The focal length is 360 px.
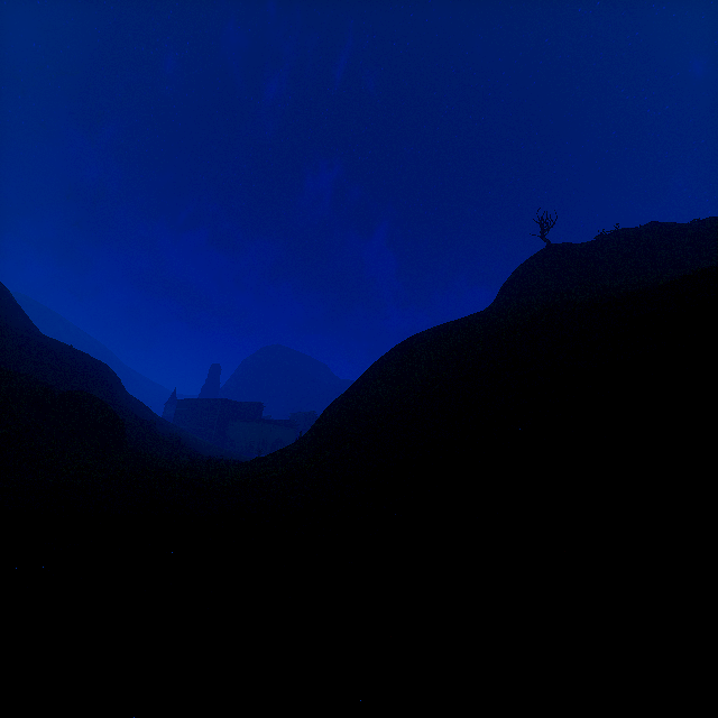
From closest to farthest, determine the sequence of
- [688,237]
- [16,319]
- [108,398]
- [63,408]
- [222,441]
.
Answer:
1. [63,408]
2. [688,237]
3. [108,398]
4. [16,319]
5. [222,441]

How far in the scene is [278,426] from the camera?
74.2 m

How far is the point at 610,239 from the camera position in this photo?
93.8 ft

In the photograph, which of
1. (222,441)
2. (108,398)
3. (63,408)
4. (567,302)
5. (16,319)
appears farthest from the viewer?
(222,441)

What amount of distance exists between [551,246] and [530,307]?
52.1ft

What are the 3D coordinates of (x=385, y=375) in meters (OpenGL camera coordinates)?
(1.63, -1.01, -22.22)

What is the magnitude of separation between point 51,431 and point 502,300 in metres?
29.4

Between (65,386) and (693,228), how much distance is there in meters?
52.6

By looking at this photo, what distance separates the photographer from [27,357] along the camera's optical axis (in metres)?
32.2

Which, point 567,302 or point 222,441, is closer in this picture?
point 567,302

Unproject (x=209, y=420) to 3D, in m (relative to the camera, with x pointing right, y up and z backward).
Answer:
(-31.89, -13.02, -76.44)

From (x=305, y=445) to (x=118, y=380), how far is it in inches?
1513

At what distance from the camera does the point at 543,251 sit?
30734 mm

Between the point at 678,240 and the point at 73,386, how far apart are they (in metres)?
51.3

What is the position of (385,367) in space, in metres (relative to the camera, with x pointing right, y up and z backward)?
(1.72, -0.55, -23.42)

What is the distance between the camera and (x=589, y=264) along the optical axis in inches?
1046

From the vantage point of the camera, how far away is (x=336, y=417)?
20922 millimetres

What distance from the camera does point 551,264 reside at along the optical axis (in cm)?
2917

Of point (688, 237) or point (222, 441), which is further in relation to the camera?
point (222, 441)

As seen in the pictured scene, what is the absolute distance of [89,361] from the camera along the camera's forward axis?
131ft

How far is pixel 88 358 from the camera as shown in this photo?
40750 mm

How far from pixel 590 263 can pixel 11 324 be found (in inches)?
2223

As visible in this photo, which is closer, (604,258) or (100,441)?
(100,441)
